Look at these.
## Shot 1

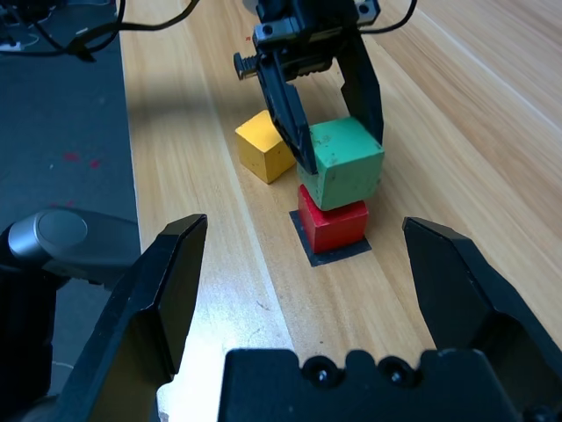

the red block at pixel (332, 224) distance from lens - 9.4 inches
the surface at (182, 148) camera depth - 13.2 inches
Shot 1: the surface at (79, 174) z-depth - 55.1 inches
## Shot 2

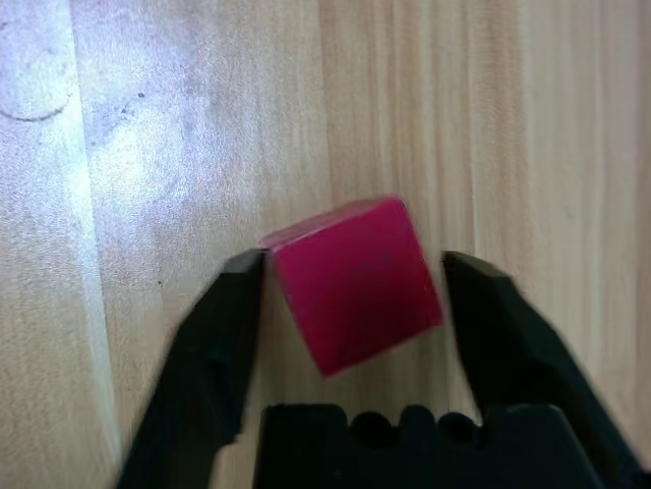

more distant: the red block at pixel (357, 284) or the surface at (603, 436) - the red block at pixel (357, 284)
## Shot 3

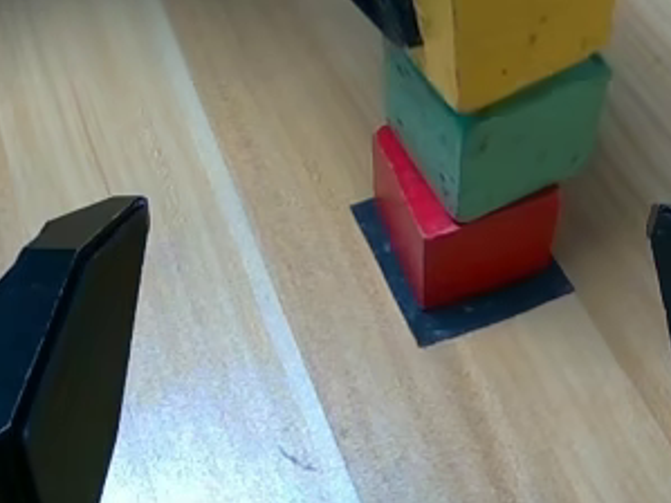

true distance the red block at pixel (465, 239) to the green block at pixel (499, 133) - 1.5 inches
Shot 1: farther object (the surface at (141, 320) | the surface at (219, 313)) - the surface at (219, 313)
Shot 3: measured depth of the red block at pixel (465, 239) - 9.2 inches
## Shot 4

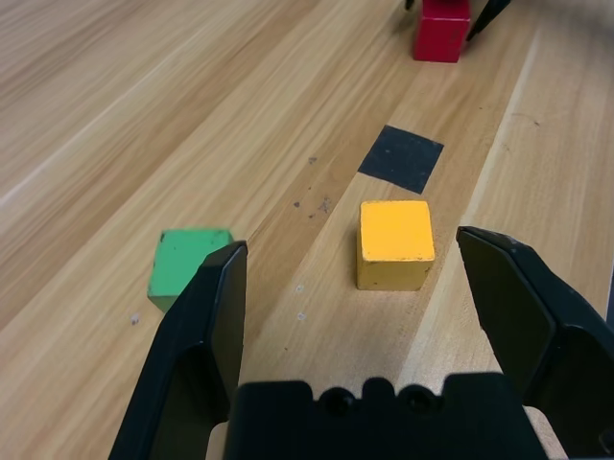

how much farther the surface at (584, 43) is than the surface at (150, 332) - 5.0 inches
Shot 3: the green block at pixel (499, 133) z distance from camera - 8.1 inches
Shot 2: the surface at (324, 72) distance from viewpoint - 5.8 inches
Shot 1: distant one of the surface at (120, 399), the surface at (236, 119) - the surface at (236, 119)
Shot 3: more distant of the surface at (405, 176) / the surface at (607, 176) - the surface at (607, 176)
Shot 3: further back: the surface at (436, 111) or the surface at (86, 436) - the surface at (436, 111)
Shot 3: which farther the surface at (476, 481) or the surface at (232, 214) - the surface at (232, 214)
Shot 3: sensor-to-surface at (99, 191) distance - 11.2 inches
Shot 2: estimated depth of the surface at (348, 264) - 4.5 inches
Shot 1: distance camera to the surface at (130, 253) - 18.7 inches
